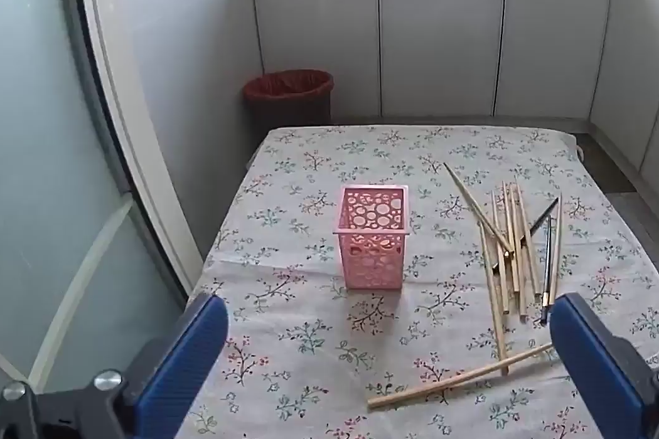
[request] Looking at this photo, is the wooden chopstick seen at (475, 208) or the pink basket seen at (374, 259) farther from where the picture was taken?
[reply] Of the wooden chopstick seen at (475, 208) and the pink basket seen at (374, 259), the more remote from the camera is the wooden chopstick.
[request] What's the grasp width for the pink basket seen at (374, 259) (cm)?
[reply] Measured across, the pink basket seen at (374, 259) comes to 6.7 centimeters.
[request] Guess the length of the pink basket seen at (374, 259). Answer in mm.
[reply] In the real world, the longest dimension of the pink basket seen at (374, 259) is about 120 millimeters.
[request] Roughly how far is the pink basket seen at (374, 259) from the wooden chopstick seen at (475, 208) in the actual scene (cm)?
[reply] The Euclidean distance from the pink basket seen at (374, 259) to the wooden chopstick seen at (475, 208) measures 20.8 centimeters.
